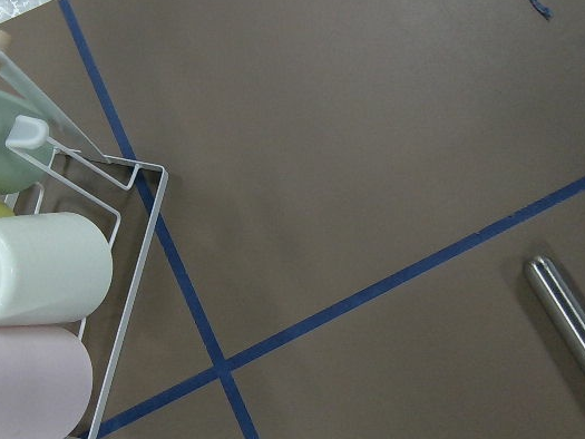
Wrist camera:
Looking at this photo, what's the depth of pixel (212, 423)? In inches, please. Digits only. 15.5
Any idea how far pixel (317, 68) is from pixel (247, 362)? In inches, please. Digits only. 10.4
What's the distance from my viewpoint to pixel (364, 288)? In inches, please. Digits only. 16.4
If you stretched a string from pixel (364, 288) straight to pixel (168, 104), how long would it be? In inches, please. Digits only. 9.4
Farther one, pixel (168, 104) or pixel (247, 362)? pixel (168, 104)
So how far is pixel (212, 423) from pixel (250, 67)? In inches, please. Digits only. 12.1
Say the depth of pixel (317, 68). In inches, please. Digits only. 18.6
